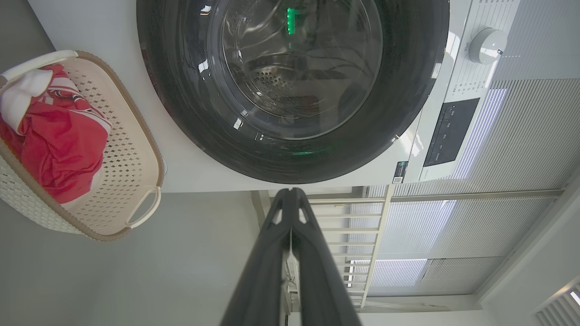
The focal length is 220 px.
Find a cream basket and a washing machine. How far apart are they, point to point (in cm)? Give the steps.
Cream basket: at (128, 180), depth ≈ 51.3 cm
Washing machine: at (306, 89), depth ≈ 46.8 cm
Offset in the image plane ≈ 46.3 cm
Depth offset = 51.3 - 46.8 = 4.5 cm
Straight-line distance = sqrt(offset in the image plane^2 + depth offset^2) = sqrt(46.3^2 + 4.5^2) = 46.5 cm
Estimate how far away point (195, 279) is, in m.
0.91
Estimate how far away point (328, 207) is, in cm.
210.7
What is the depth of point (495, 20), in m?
0.35
